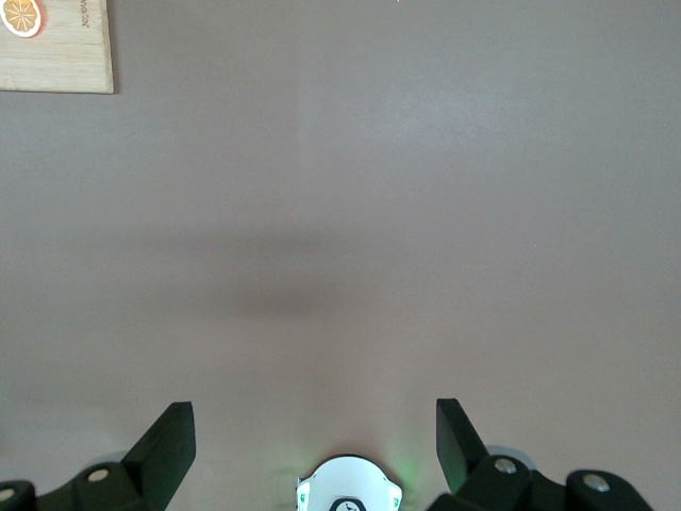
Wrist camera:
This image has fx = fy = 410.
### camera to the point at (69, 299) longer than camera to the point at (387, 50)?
yes

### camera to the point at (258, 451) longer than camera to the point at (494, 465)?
yes

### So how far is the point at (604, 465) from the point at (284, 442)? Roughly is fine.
I get 56cm.

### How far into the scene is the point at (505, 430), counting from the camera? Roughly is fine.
I'd estimate 71cm.

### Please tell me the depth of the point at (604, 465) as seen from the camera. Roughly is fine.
Close to 71cm.

